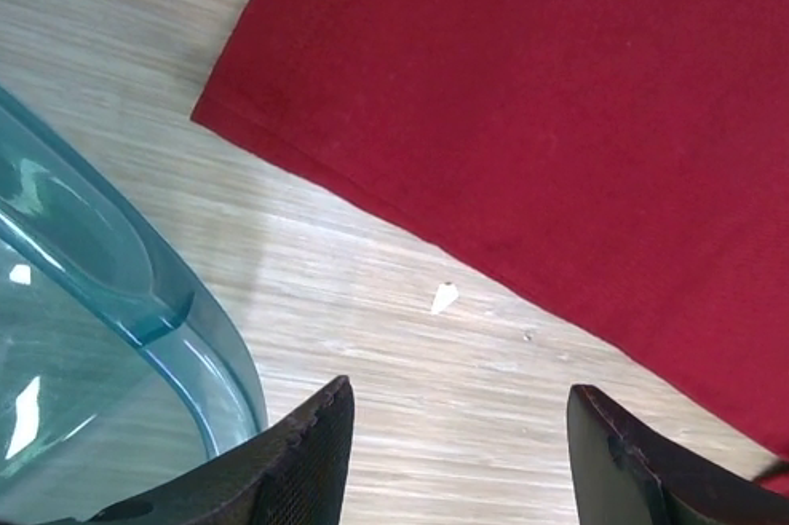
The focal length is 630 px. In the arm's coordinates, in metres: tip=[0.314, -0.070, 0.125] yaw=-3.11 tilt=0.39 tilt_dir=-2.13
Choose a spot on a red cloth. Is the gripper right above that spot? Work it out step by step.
Red cloth: pixel (706, 139)
Going straight down, the gripper lands at: (402, 214)
Gap right in the image ≈ 0.124 m
Gap up in the image ≈ 0.023 m
Image right, in the arm's axes = (cos(yaw), sin(yaw)) = (cos(-3.11), sin(-3.11)) = (-1.000, -0.032)
Image up, in the arm's axes = (-sin(yaw), cos(yaw)) = (0.032, -1.000)
Move = gap right * image right + gap up * image up = 0.124 * (-1.000, -0.032) + 0.023 * (0.032, -1.000) = (-0.123, -0.027) m
Goal = tip + move = (0.314, -0.070) + (-0.123, -0.027) = (0.191, -0.097) m
Length of the move = sqrt((-0.123)^2 + (-0.027)^2) = 0.126 m
Lined up (within 0.02 m)? 0.126 >= 0.02, so no
